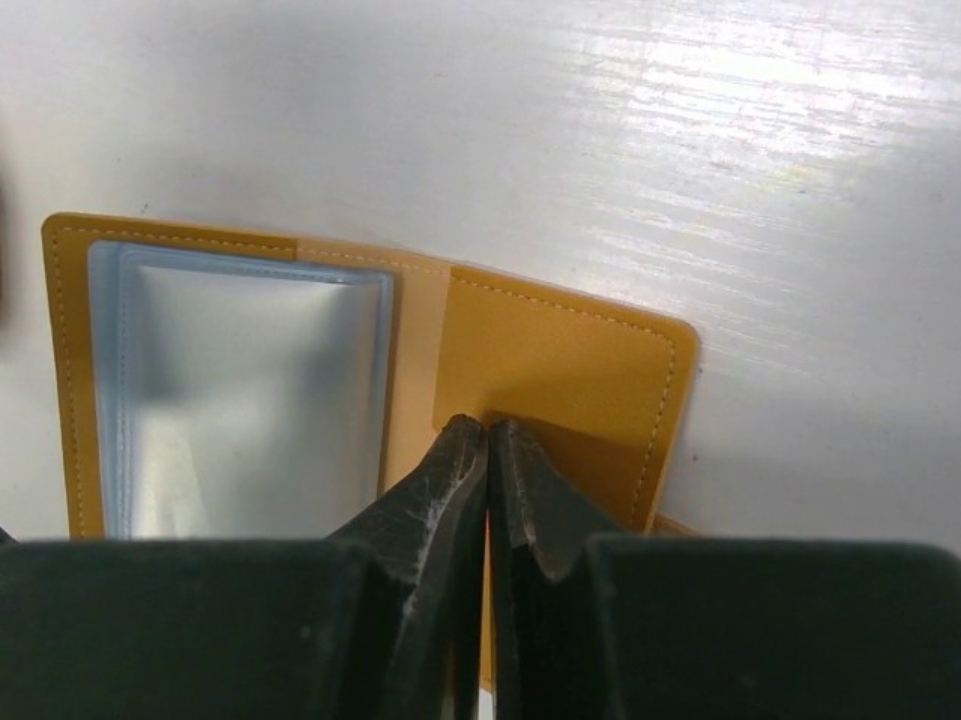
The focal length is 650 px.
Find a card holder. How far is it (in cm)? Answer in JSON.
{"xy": [237, 341], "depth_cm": 15.8}
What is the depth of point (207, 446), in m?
0.16
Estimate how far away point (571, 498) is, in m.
0.10
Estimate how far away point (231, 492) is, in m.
0.17
